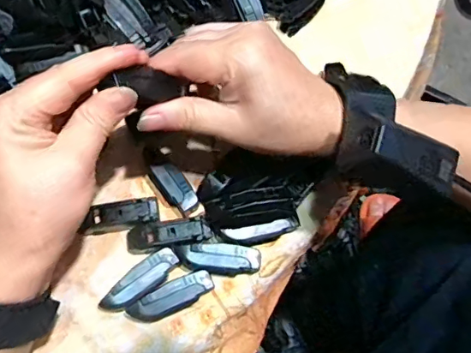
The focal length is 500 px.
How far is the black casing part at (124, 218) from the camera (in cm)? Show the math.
Edges: (81, 223), (159, 211)
Physical span: about 5.3 cm
Span in the image = sqrt((159 - 81)^2 + (223 - 211)^2) = 79 px
Distance from the camera = focal length * physical span / span in the image = 500 * 5.3 / 79 = 33.5 cm
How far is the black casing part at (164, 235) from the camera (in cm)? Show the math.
Edges: (126, 243), (208, 226)
Physical span: about 5.5 cm
Span in the image = sqrt((208 - 126)^2 + (243 - 226)^2) = 84 px
Distance from the camera = focal length * physical span / span in the image = 500 * 5.5 / 84 = 32.7 cm
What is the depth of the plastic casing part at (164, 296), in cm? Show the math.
Edges: (128, 315), (210, 276)
Physical span: about 5.8 cm
Span in the image = sqrt((210 - 128)^2 + (315 - 276)^2) = 91 px
Distance from the camera = focal length * physical span / span in the image = 500 * 5.8 / 91 = 31.9 cm
